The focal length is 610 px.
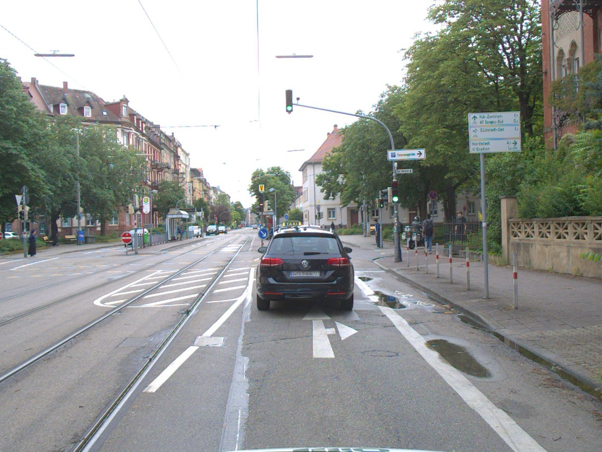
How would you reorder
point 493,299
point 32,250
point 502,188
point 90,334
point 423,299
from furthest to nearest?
point 32,250, point 502,188, point 423,299, point 493,299, point 90,334

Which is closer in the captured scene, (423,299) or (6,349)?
(6,349)

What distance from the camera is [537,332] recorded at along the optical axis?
8.89 metres

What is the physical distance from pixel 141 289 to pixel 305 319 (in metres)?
6.64

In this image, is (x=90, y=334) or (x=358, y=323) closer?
(x=90, y=334)

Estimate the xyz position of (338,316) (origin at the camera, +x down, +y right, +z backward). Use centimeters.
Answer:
(147, 64, -1039)

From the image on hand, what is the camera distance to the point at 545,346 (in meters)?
7.93

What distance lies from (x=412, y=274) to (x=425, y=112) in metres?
17.9

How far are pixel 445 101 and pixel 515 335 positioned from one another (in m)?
23.0

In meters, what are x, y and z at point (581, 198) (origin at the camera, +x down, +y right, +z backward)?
(-0.65, 6.99, -15.07)

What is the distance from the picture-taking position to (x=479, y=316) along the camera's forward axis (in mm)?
10326

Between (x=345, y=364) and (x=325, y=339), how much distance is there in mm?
1601

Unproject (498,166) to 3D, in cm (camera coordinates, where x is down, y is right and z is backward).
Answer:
(-180, 630, -1925)

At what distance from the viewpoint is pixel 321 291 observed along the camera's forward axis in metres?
10.0

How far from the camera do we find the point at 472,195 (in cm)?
6891

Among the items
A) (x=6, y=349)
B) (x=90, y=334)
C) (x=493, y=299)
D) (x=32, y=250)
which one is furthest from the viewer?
(x=32, y=250)

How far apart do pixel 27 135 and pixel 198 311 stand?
126 ft

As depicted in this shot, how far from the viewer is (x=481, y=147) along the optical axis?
39.1ft

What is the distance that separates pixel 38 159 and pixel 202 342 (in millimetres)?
47483

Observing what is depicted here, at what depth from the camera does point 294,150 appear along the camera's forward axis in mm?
58465

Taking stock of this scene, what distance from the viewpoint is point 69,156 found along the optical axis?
55.1 m

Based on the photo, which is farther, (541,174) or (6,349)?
(541,174)

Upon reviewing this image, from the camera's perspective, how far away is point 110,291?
49.4 feet
